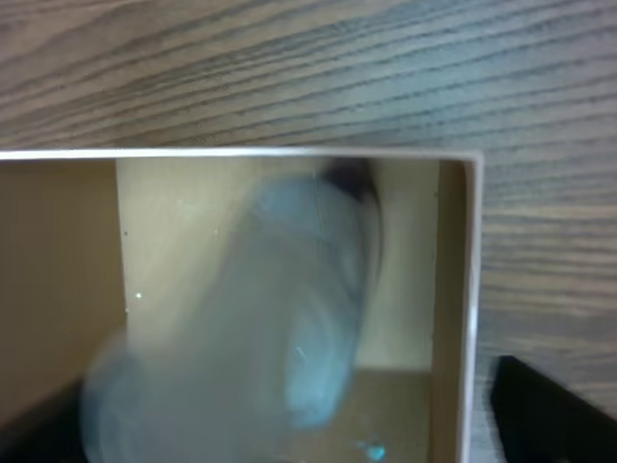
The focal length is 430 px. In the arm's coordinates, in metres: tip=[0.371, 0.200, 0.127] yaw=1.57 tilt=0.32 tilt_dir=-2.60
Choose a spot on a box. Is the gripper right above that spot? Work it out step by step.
Box: at (80, 232)
Going straight down, the gripper lands at: (353, 250)
Error right in the image ≈ -0.138 m
Error up in the image ≈ 0.010 m
Image right, in the arm's axes = (cos(yaw), sin(yaw)) = (cos(1.57), sin(1.57)) = (0.001, 1.000)
Image up, in the arm's axes = (-sin(yaw), cos(yaw)) = (-1.000, 0.001)
Move = error right × image right + error up × image up = -0.138 × (0.001, 1.000) + 0.010 × (-1.000, 0.001) = (-0.010, -0.138) m
New position = tip + move = (0.371, 0.200) + (-0.010, -0.138) = (0.361, 0.062) m
Distance to move = √((-0.010)² + (-0.138)²) = 0.138 m
Lined up (within 0.02 m)? 0.138 ≥ 0.02, so no
